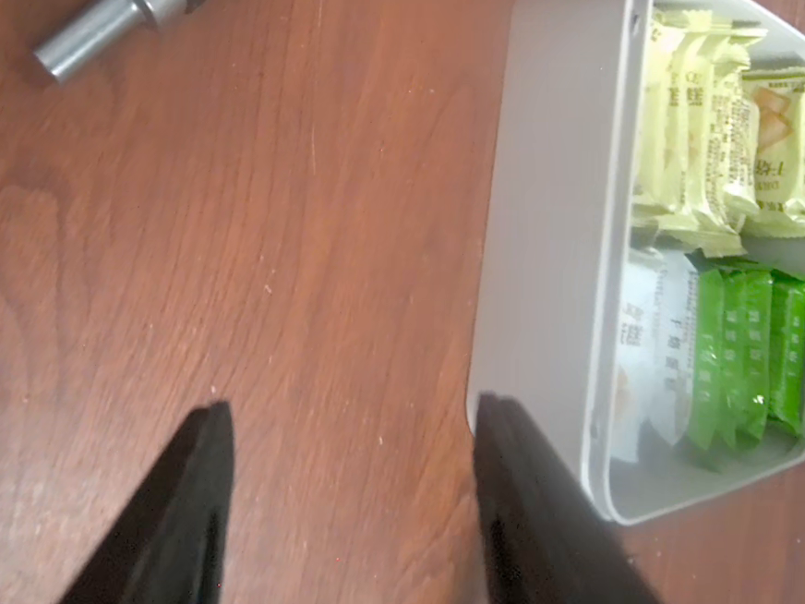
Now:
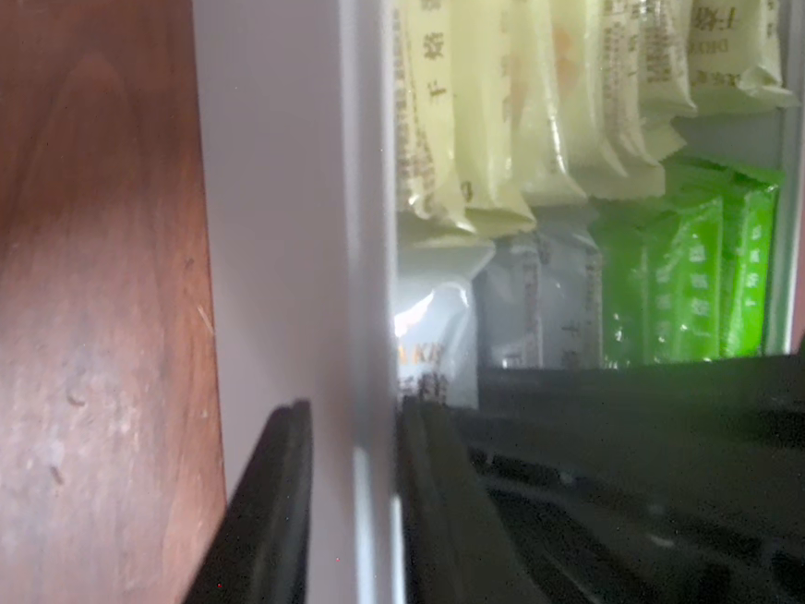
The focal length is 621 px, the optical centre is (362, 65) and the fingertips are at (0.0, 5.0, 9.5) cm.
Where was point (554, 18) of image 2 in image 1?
[688, 123]
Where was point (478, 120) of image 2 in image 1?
[653, 157]
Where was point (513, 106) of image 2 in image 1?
[666, 158]
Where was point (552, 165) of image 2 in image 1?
[681, 204]
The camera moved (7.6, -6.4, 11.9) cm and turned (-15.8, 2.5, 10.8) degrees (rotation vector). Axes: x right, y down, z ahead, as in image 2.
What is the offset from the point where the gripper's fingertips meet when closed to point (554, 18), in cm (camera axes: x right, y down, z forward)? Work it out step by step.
Same point in image 1: (688, 123)
Lens distortion: small, but non-square pixels can throw off triangulation
Depth ≈ 14.5 cm
Right of the camera = (x - centre x) · depth / focal length = (554 - 362) · 14.5 / 621 = 4.5 cm
Down from the camera = (y - centre y) · depth / focal length = (18 - 65) · 14.5 / 621 = -1.1 cm
Offset = (right, down, depth) - fingertips = (4.5, -1.1, 14.5) - (0.0, 5.0, 9.5) = (4.5, -6.1, 5.0) cm
Is that point where the fingertips would close? no
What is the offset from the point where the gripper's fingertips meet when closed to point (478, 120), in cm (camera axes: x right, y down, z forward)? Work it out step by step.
Same point in image 1: (653, 157)
Lens distortion: small
Corrected for the turn = (653, 157) rotated by (15.8, -2.5, -10.8) degrees = (619, -68)
Parallax in y = -68 - 120 = -188 px
Pixels from centre = -68 - 65 = -133 px
Depth = (focal length · move down - pixels from centre · move ahead) / parallax = (621 · (-6.4) - (-133) · 11.9) / (-188) = (-3974.4 - (-1582.7)) / (-188) = -2391.7 / (-188) = 12.7 cm
Right of the camera = (x - centre x) · depth / focal length = (478 - 362) · 12.7 / 621 = 2.4 cm
Down from the camera = (y - centre y) · depth / focal length = (120 - 65) · 12.7 / 621 = 1.1 cm
Offset = (right, down, depth) - fingertips = (2.4, 1.1, 12.7) - (0.0, 5.0, 9.5) = (2.4, -3.9, 3.2) cm
Is that point where the fingertips would close? no
